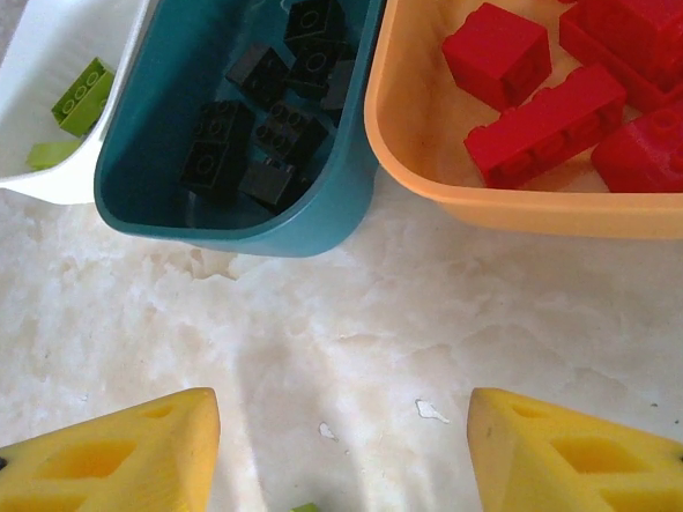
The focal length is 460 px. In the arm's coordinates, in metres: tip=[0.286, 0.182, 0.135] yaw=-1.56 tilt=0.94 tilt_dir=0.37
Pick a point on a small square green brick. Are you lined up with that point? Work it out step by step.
Small square green brick: at (80, 106)
Spot straight below the gripper: (468, 422)
Gap right in the picture ≈ -0.286 m
Gap up in the picture ≈ 0.248 m
Picture right, in the arm's axes = (cos(yaw), sin(yaw)) = (cos(-1.56), sin(-1.56)) = (0.011, -1.000)
Picture up, in the arm's axes = (-sin(yaw), cos(yaw)) = (1.000, 0.011)
Move = gap right × picture right + gap up × picture up = -0.286 × (0.011, -1.000) + 0.248 × (1.000, 0.011) = (0.245, 0.289) m
New position = tip + move = (0.286, 0.182) + (0.245, 0.289) = (0.531, 0.471) m
Length of the move = √(0.245² + 0.289²) = 0.379 m
Lined up (within 0.02 m)? 0.379 ≥ 0.02, so no
